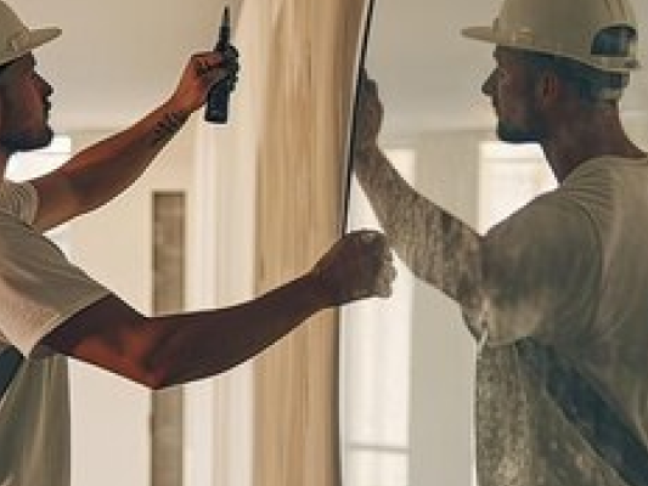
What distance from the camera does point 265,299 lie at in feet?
1.69

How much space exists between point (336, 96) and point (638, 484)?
181 millimetres

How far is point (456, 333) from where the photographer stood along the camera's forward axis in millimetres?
362

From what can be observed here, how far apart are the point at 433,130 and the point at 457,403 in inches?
2.2

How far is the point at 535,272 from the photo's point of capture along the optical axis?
325mm

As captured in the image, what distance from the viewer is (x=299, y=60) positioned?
49 centimetres

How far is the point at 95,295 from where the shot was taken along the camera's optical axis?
2.84ft

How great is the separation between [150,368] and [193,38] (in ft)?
13.1

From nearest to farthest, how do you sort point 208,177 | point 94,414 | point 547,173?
point 547,173 < point 208,177 < point 94,414

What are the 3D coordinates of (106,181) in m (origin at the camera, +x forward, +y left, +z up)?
(1.16, 0.13, 0.04)

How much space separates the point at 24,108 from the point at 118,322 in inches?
6.0

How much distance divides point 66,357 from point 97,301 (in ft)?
0.14

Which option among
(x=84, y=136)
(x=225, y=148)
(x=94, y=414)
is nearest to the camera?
(x=225, y=148)

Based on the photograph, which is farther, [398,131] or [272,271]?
[272,271]

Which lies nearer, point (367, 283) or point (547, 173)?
point (547, 173)

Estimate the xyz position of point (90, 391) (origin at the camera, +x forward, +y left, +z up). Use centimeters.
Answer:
(977, 118, -76)

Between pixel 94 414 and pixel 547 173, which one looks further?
pixel 94 414

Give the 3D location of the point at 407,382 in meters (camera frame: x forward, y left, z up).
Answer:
(0.39, -0.02, -0.03)

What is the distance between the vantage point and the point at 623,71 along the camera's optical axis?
30 centimetres

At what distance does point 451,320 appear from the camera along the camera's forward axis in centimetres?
37

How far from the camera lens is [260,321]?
0.52 meters

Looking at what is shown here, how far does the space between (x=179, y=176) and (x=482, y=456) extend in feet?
29.5

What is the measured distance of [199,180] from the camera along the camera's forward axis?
200 centimetres
